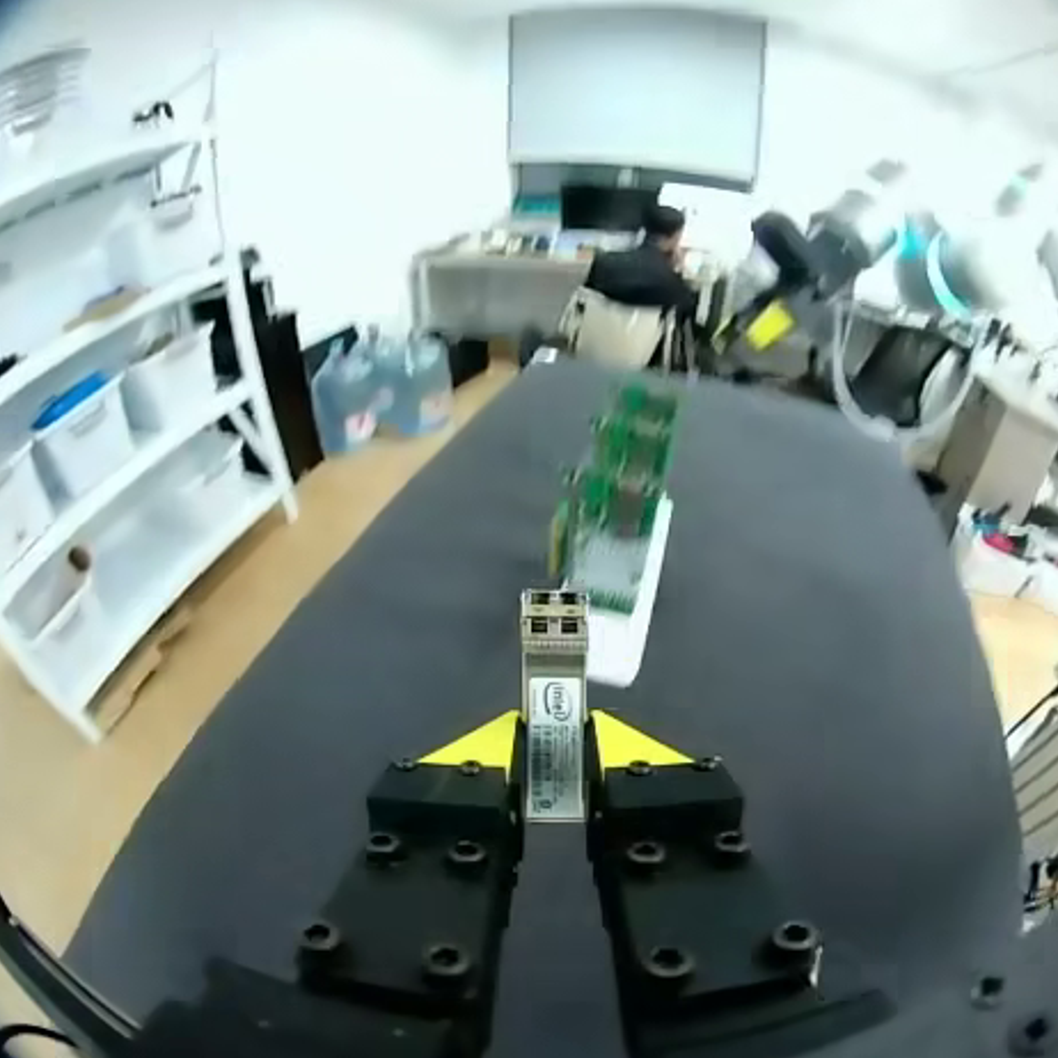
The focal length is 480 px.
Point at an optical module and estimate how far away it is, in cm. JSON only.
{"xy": [555, 665], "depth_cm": 11.1}
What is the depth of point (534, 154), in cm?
256.9
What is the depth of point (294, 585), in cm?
141.2
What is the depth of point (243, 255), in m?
1.367
